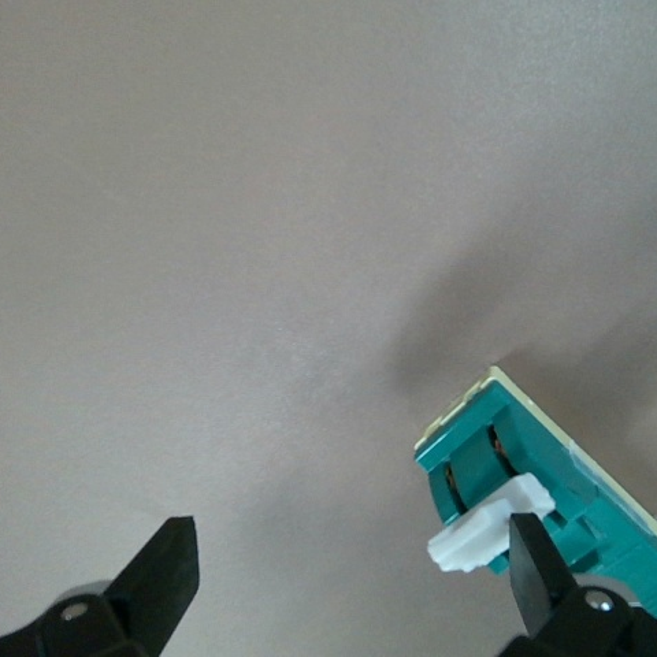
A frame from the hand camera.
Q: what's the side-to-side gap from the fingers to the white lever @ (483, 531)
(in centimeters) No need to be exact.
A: 4 to the right
